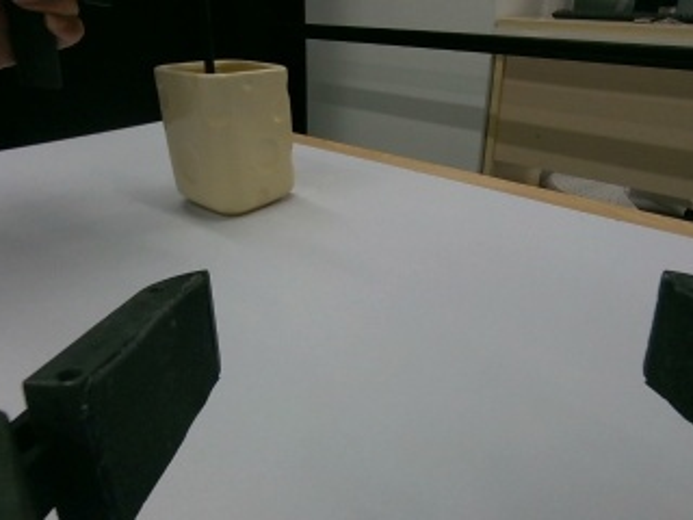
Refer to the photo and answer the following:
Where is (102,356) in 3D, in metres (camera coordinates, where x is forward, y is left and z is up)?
(0.066, 0.033, -0.013)

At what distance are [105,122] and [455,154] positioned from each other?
3.387 feet

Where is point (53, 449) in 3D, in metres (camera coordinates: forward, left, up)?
(0.062, 0.037, -0.024)

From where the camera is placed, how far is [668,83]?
1.13 m

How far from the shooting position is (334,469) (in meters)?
0.18

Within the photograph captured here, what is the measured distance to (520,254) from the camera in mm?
329

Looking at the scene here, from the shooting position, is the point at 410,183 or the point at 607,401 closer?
the point at 607,401

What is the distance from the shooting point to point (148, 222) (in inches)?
15.21

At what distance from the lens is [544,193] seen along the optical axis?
1.606ft

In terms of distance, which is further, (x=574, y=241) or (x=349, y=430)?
(x=574, y=241)

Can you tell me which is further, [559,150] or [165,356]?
[559,150]

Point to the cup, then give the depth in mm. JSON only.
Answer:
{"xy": [226, 131], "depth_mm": 354}

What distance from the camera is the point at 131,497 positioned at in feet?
0.23

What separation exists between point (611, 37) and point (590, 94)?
0.505 feet

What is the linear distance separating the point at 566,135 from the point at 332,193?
1181mm

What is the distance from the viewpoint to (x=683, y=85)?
1.11 m

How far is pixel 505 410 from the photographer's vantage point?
0.20m

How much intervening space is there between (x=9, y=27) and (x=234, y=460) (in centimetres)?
31.6
